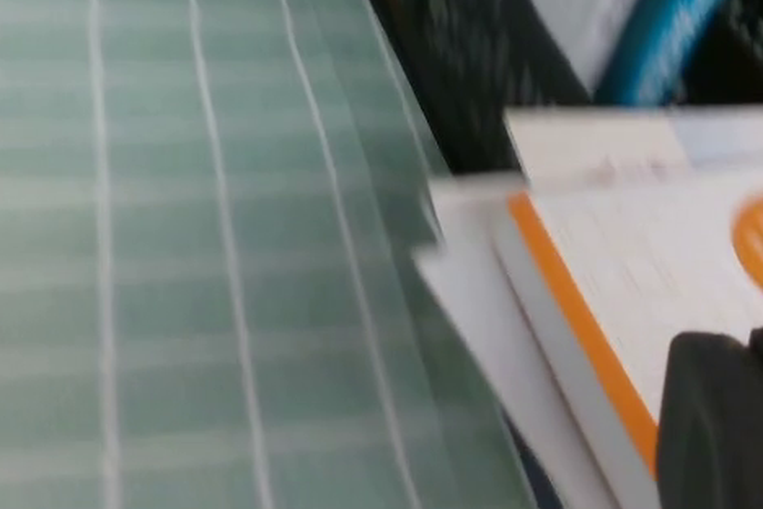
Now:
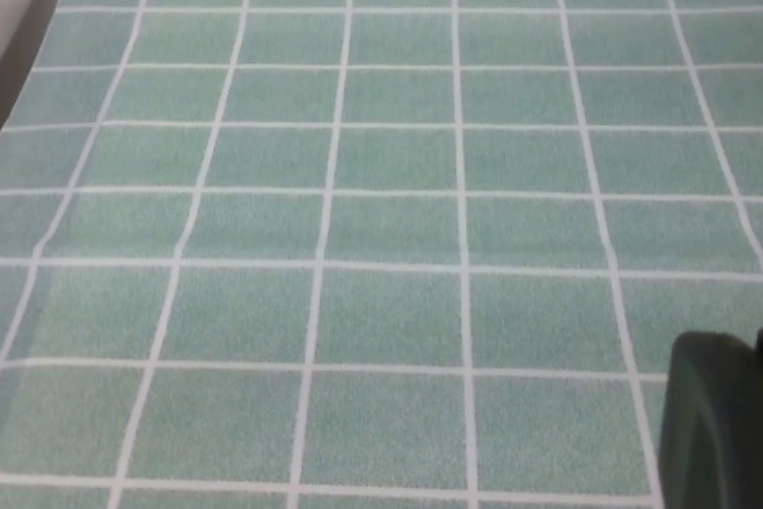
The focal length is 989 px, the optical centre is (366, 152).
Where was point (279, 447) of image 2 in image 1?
out of view
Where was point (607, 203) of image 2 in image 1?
[125, 479]
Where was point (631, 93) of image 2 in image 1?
[168, 312]
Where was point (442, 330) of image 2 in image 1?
out of view
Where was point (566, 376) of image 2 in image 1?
out of view
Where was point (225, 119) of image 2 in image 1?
out of view
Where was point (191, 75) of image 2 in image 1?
out of view
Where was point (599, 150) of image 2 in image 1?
[124, 401]
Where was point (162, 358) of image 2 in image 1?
out of view
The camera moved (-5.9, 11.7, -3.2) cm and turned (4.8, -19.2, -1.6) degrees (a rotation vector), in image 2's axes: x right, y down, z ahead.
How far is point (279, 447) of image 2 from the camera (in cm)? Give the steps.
Match in image 1: out of view, so can't triangulate
Depth ~ 28.8 cm
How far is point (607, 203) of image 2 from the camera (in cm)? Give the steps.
Match in image 1: (125, 479)
Lens distortion: small
Corrected for the turn = (125, 479) rotated by (-4.8, 19.2, 1.6) degrees = (449, 562)
Parallax in y = 562 - 203 = 359 px
Pixels from centre = 562 - 152 = 410 px
Depth = (focal length * move down - pixels from centre * move ahead) / parallax = (989 * 11.7 - 410 * (-3.2)) / 359 = (11571.3 - (-1312)) / 359 = 12883.3 / 359 = 35.9 cm
